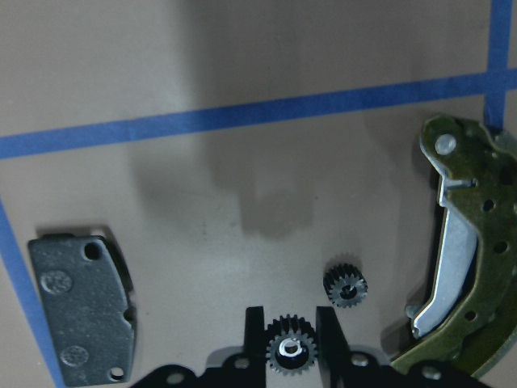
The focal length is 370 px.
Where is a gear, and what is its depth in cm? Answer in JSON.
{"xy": [345, 284], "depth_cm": 19.6}
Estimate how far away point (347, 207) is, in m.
0.193
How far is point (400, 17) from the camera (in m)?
0.164
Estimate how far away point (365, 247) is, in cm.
20.2
